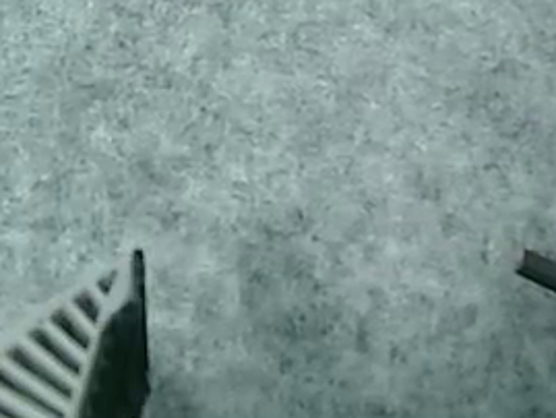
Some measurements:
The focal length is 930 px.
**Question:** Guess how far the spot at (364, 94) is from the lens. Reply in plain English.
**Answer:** That's 18.9cm.

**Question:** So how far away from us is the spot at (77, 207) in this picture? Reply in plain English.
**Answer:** Somewhere near 18.1cm.

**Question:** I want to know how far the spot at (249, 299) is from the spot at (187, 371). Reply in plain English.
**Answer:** About 1.7cm apart.

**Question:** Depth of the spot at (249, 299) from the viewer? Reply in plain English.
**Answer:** The spot at (249, 299) sits about 17.5cm away.

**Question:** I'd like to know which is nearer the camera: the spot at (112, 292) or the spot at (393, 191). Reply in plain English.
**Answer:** The spot at (112, 292) is closest.

